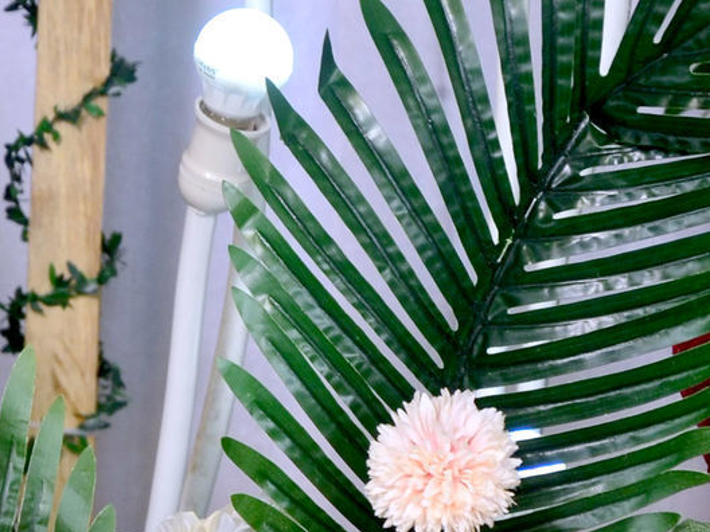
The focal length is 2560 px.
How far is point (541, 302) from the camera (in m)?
1.298
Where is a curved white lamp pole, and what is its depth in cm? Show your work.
Pixel: (202, 184)
Opposite edges: (151, 529), (244, 8)
Size in the image = √((244 - 151)² + (529 - 8)²) = 529 px
Real size ≈ 37.3 cm
Distance = focal length · real size / size in the image = 2560 · 37.3 / 529 = 180.5 cm
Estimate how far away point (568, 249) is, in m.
1.297
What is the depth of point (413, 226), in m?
1.314
